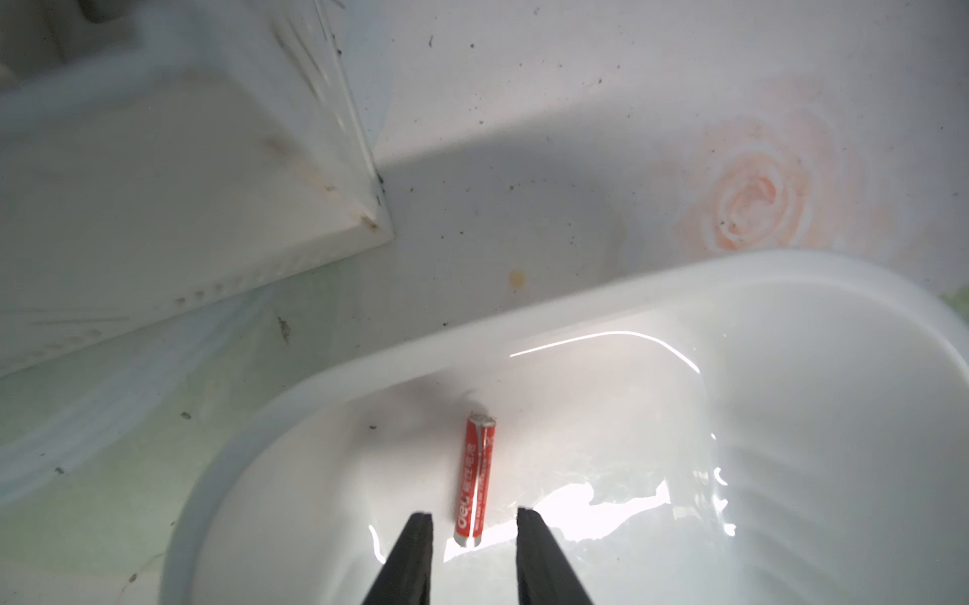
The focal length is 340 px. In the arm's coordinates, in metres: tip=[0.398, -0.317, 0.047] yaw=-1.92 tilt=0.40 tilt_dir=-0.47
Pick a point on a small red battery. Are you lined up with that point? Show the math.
Small red battery: pixel (479, 431)
Spot straight below the gripper: (472, 470)
Error right in the image ≈ 0.003 m
Error up in the image ≈ 0.013 m
Image right, in the arm's axes = (cos(yaw), sin(yaw)) = (cos(-1.92), sin(-1.92)) = (-0.342, -0.940)
Image up, in the arm's axes = (-sin(yaw), cos(yaw)) = (0.940, -0.342)
Move = error right * image right + error up * image up = 0.003 * (-0.342, -0.940) + 0.013 * (0.940, -0.342) = (0.011, -0.007) m
New position = tip + move = (0.398, -0.317) + (0.011, -0.007) = (0.409, -0.324) m
Length of the move = sqrt(0.011^2 + (-0.007)^2) = 0.013 m
Lined up (within 0.02 m)? 0.013 < 0.02, so yes
